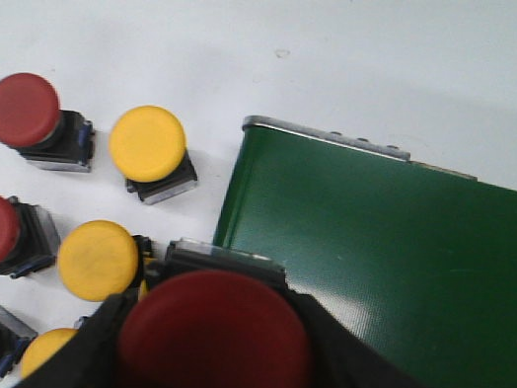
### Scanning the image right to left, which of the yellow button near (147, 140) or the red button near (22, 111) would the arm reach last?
the red button

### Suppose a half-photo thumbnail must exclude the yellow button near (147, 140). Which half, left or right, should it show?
right

